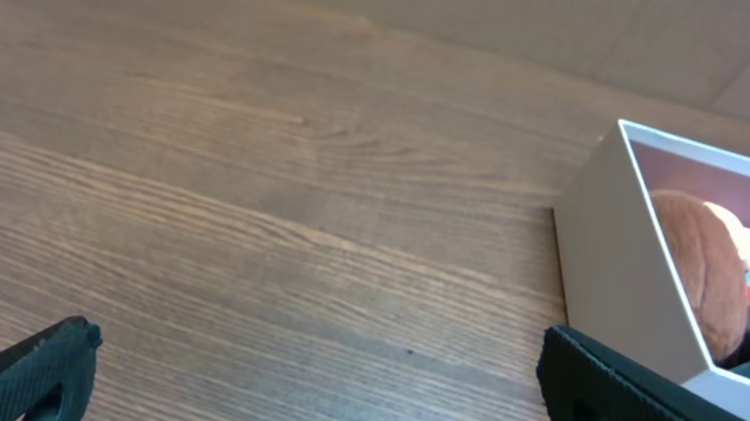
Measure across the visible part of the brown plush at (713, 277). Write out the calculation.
Real size ~ 8.6 cm
Edges: (682, 193), (739, 345)
Size in pixels = sqrt((739 - 682)**2 + (345 - 193)**2) = 162 px
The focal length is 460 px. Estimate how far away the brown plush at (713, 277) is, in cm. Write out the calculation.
Depth = focal length * real size / size in pixels = 460 * 8.6 / 162 = 24.4 cm
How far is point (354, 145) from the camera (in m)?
0.40
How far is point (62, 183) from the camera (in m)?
0.31
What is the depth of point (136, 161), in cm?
34.0
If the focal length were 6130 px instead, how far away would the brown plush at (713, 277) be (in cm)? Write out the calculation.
Depth = focal length * real size / size in pixels = 6130 * 8.6 / 162 = 325.4 cm
